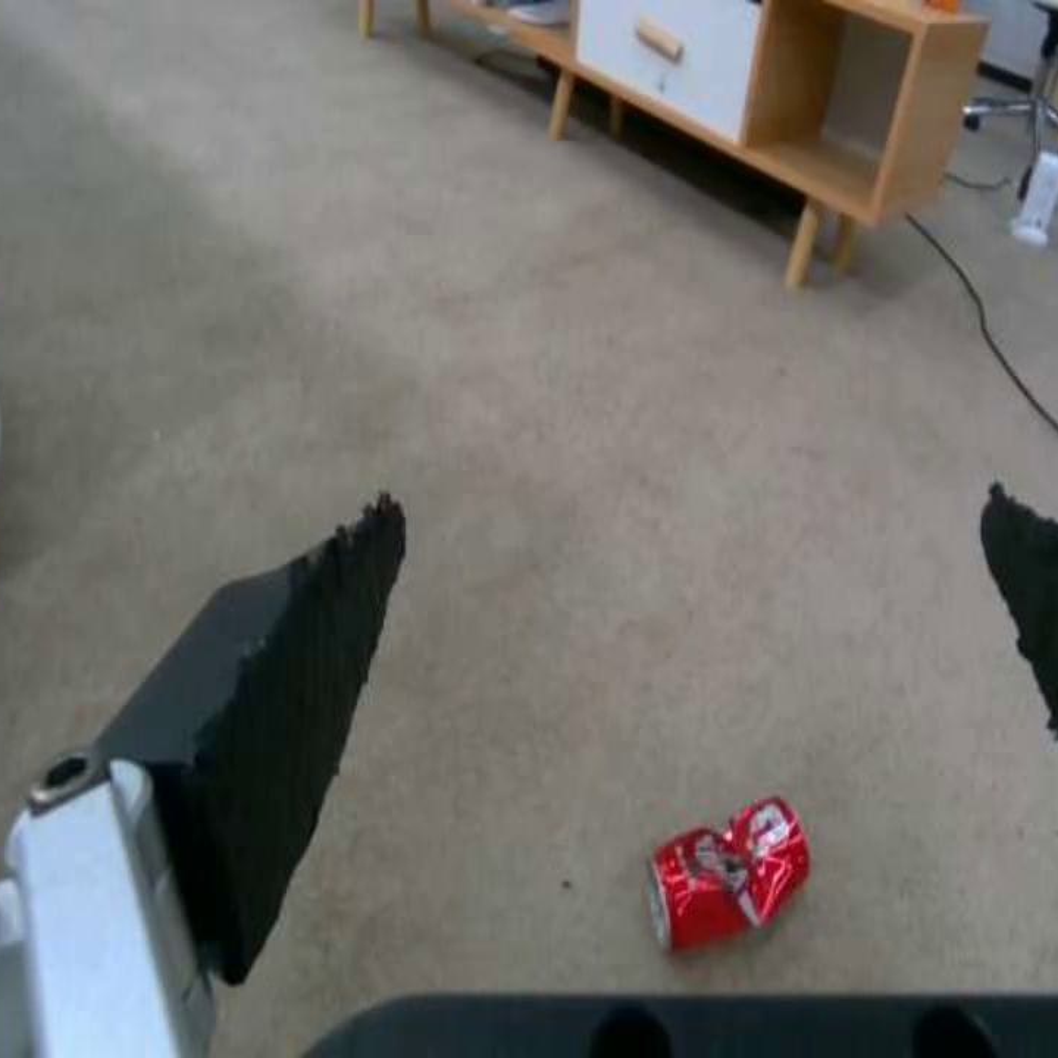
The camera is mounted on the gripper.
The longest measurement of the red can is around 5 inches.
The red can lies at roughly 21 inches from the camera.
